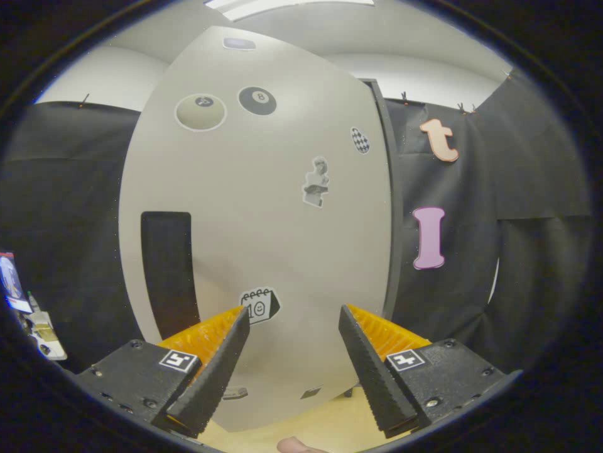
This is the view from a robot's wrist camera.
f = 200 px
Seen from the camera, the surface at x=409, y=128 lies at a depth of 74.5 cm.
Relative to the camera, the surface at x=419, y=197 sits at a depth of 75.5 cm.
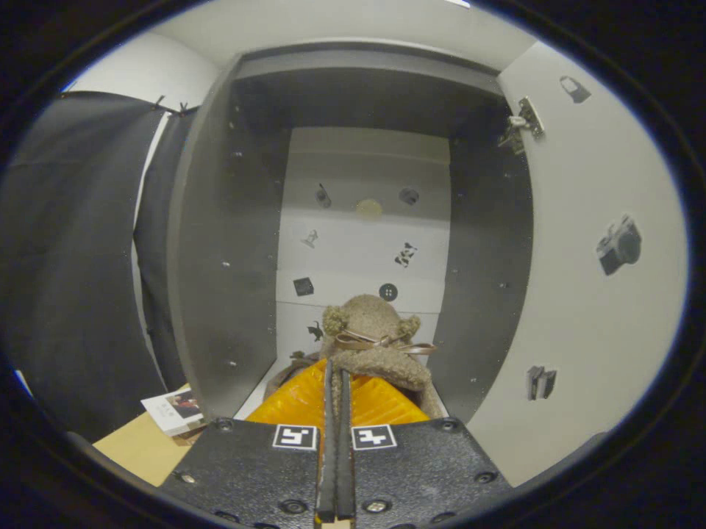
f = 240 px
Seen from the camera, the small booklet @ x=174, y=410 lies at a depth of 36.1 cm.
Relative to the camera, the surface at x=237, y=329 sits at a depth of 29.8 cm.
